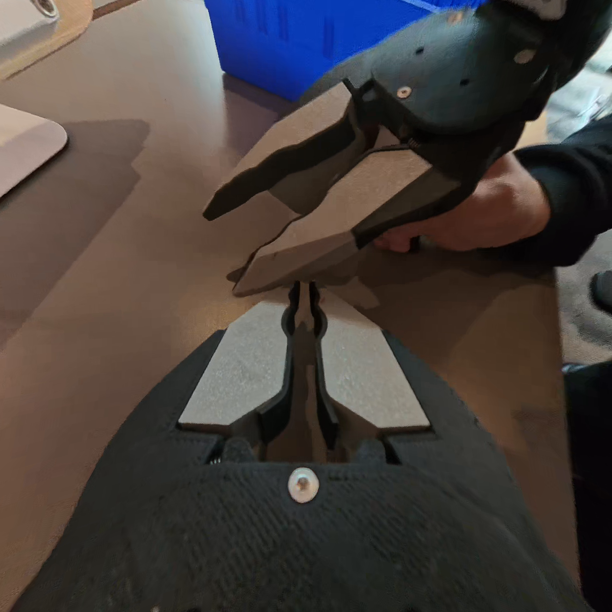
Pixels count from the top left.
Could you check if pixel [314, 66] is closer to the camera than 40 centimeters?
Yes

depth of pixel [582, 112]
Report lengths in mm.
I'd estimate 2047 millimeters.

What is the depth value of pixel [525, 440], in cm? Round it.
About 16 centimeters from the camera.

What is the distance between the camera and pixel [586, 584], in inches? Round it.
Close to 6 inches.

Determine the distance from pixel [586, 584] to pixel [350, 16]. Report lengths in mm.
Estimated: 406 millimeters.

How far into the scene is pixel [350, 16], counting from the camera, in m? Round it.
Its depth is about 0.20 meters.

